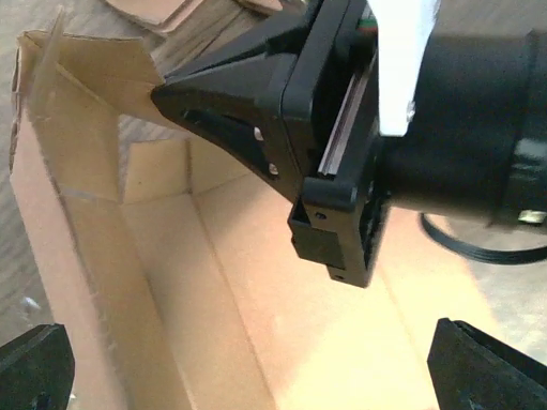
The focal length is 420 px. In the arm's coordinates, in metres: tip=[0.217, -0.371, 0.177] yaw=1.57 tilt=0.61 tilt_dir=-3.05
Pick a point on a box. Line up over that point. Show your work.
Box: at (214, 339)
Where the gripper would land: (269, 296)
Error right in the picture ~ -0.034 m
Error up in the picture ~ -0.026 m
Picture right, in the arm's axes = (cos(yaw), sin(yaw)) = (cos(1.57), sin(1.57)) = (0.001, 1.000)
Picture up, in the arm's axes = (-sin(yaw), cos(yaw)) = (-1.000, 0.001)
Move = error right * picture right + error up * picture up = -0.034 * (0.001, 1.000) + (-0.026) * (-1.000, 0.001) = (0.026, -0.034) m
New position = tip + move = (0.217, -0.371) + (0.026, -0.034) = (0.243, -0.405) m
Length of the move = sqrt(0.026**2 + (-0.034)**2) = 0.043 m
Already lined up (within 0.02 m)? 0.043 >= 0.02, so no
